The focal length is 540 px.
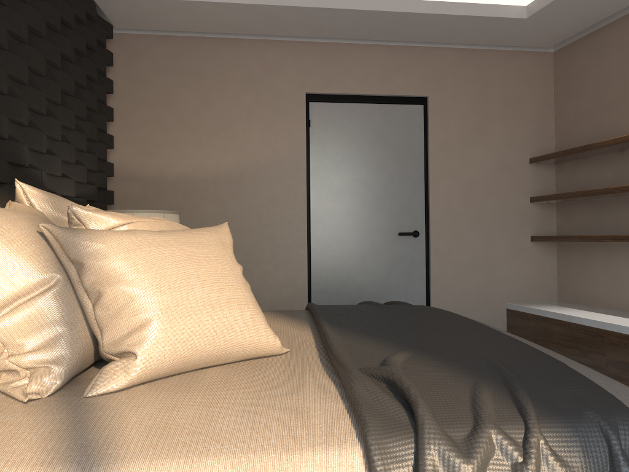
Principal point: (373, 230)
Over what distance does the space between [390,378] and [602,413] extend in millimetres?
428

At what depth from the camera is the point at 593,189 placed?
383 cm

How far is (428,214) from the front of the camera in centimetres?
445

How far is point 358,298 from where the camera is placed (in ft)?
14.3

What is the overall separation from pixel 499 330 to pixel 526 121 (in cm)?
294

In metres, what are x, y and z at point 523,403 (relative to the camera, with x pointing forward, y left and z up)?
(1.08, -0.30, -0.35)

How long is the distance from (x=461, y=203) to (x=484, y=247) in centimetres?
42

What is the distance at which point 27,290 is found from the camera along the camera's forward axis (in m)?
1.21

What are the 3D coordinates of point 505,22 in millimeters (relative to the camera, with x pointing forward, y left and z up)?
(3953, -962, 1522)

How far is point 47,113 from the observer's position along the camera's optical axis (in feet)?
9.43

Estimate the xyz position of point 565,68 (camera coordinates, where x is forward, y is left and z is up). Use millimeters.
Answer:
(4453, -1580, 1335)

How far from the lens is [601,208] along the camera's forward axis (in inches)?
161

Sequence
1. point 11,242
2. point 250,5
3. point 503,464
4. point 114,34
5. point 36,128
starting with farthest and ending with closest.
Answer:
point 114,34, point 250,5, point 36,128, point 11,242, point 503,464

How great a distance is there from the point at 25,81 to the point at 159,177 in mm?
1567

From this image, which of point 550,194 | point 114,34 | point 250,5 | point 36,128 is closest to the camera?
point 36,128

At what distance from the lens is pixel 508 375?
1.22 m

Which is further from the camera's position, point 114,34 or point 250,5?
point 114,34

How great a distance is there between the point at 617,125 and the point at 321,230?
2.35 metres

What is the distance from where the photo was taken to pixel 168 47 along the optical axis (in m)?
4.12

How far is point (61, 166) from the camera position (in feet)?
9.83

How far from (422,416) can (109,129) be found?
3.85 m

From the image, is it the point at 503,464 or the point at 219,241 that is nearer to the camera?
the point at 503,464

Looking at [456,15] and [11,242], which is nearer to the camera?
[11,242]
